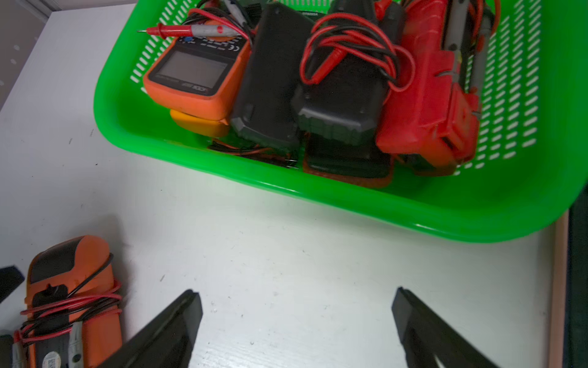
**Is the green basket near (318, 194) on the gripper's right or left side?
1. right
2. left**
1.

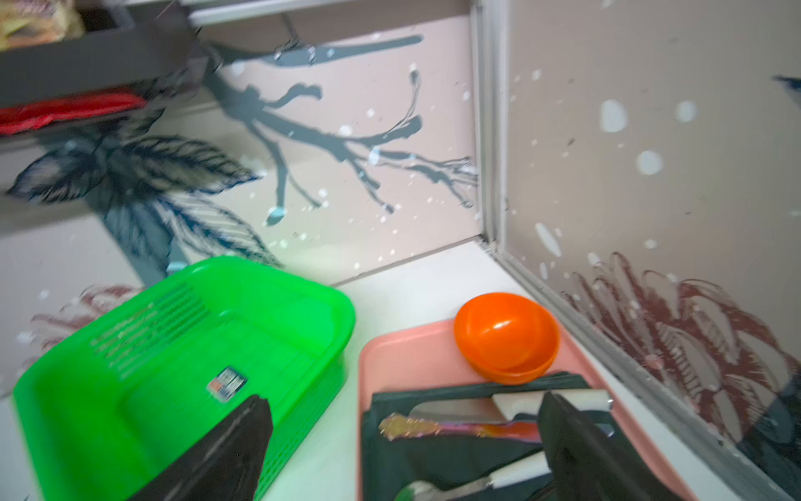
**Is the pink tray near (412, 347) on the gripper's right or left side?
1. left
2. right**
2.

